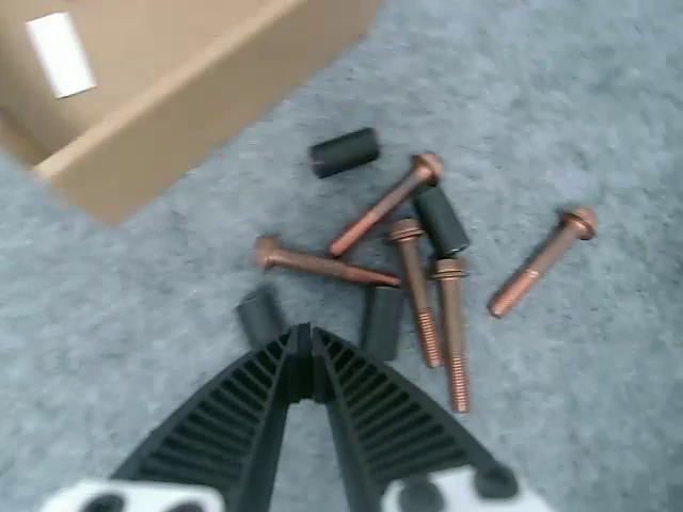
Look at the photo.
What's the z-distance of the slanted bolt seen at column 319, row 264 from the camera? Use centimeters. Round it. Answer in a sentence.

In this image, the depth of the slanted bolt seen at column 319, row 264 is roughly 24 cm.

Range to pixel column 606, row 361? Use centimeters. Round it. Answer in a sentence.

The camera is separated from pixel column 606, row 361 by 25 cm.

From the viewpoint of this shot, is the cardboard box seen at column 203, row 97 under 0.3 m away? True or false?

True.

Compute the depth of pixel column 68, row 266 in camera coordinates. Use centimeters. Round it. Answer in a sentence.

Pixel column 68, row 266 lies at roughly 24 cm from the camera.

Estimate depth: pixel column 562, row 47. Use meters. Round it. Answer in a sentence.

Pixel column 562, row 47 has a depth from the camera of 0.29 m.

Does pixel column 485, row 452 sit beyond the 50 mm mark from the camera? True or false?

True.

